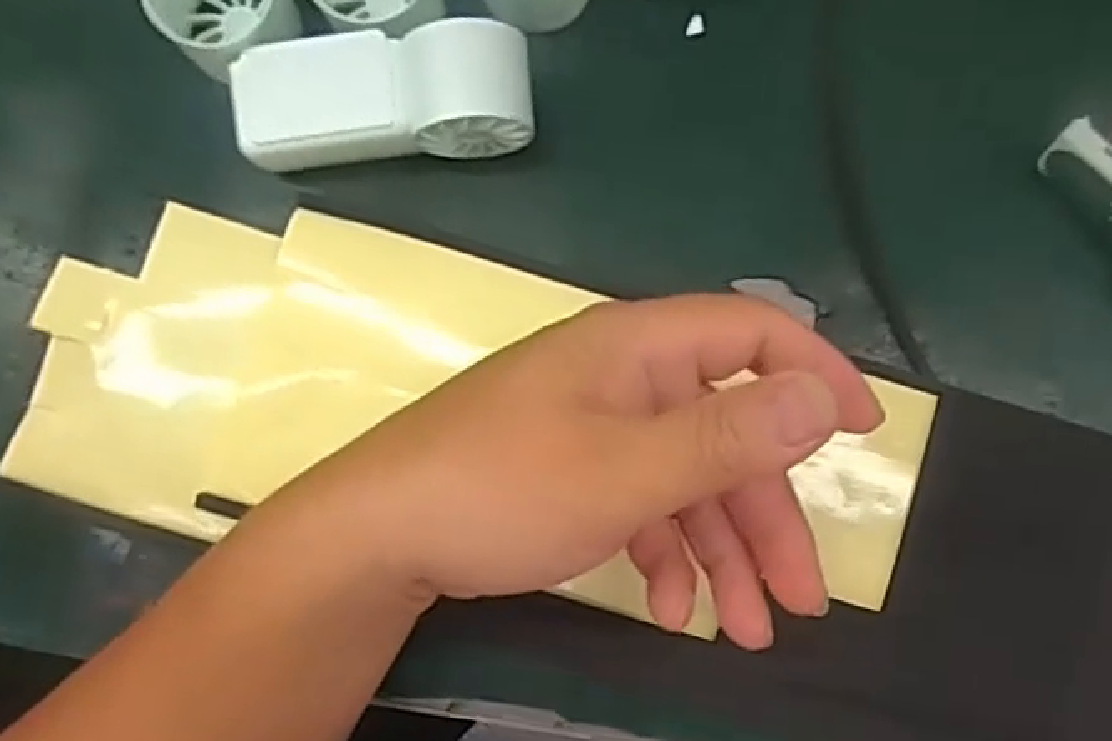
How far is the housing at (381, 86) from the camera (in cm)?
31.0
